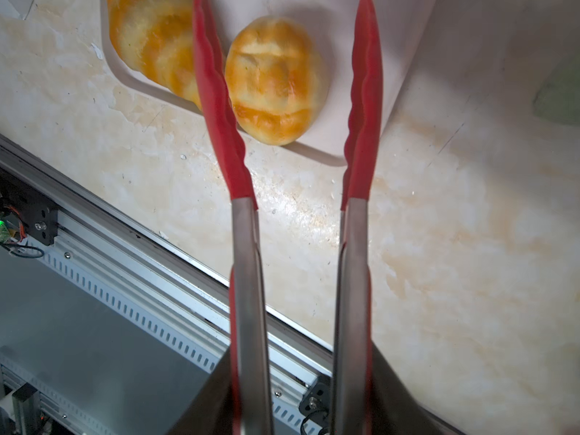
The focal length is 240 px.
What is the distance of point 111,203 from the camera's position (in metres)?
0.316

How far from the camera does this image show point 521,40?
0.156 metres

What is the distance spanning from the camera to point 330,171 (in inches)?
8.76

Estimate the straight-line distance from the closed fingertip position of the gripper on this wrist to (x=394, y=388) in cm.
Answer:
4.6

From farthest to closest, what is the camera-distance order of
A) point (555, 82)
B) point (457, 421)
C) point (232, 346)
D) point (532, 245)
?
point (457, 421) → point (532, 245) → point (555, 82) → point (232, 346)

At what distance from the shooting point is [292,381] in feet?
1.064

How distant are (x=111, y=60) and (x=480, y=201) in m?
0.365

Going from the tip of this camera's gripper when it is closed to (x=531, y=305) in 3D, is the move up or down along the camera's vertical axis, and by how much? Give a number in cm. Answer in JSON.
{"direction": "down", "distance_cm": 2.3}

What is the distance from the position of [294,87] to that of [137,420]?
0.612m

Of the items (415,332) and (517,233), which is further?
(415,332)

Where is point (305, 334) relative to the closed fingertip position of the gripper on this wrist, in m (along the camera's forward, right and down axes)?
(0.205, 0.016, 0.084)

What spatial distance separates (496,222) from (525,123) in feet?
0.237

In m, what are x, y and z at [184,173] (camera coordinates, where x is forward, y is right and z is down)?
(0.269, -0.114, -0.045)

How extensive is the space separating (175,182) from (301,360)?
253mm

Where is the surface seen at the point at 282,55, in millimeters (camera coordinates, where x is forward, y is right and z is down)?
(161, -5, -101)

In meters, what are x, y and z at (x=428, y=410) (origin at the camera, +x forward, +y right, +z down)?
(0.275, 0.158, 0.204)

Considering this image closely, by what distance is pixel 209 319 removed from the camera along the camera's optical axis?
1.086 ft

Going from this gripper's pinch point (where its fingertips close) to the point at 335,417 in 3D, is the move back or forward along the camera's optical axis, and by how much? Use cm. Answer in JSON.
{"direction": "back", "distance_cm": 3.5}

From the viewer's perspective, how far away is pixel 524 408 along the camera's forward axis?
23.9 centimetres

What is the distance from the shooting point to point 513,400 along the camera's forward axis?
24.0 cm

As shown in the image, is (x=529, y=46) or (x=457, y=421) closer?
(x=529, y=46)

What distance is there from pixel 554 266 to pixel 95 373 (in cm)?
67.7

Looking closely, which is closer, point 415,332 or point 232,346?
point 232,346

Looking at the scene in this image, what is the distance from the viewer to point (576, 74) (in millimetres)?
112

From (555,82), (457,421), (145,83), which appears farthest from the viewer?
(457,421)

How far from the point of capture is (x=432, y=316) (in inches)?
9.35

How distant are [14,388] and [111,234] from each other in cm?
58.9
